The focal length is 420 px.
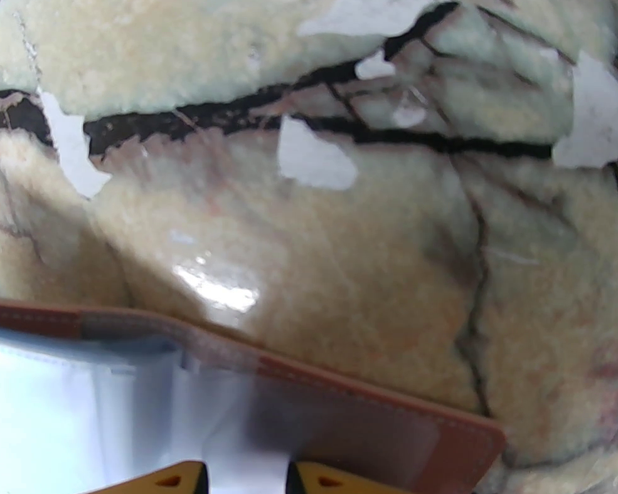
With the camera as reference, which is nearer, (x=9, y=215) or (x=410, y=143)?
(x=410, y=143)

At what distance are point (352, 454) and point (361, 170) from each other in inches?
2.41

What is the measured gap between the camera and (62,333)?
7.9 centimetres

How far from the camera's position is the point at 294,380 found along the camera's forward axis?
0.274 ft

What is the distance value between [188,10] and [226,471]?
0.346 ft

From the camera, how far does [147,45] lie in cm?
7.3

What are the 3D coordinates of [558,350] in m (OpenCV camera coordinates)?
(0.052, 0.021, 0.072)

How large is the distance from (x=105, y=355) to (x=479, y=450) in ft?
0.275

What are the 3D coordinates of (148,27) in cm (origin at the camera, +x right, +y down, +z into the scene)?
(-3.1, -4.5, 7.2)

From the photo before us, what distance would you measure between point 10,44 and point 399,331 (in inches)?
4.69

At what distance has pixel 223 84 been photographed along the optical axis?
0.073 m

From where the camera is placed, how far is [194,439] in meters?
0.091

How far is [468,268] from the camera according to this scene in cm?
7.2

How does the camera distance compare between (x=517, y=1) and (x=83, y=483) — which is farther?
(x=83, y=483)

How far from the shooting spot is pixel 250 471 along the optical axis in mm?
92

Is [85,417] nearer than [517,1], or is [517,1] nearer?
[517,1]

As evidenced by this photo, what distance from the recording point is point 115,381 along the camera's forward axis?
0.250ft

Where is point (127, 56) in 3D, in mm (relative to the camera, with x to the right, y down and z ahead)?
(-37, -40, 75)

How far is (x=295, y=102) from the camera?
71mm

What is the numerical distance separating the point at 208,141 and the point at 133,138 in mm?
18
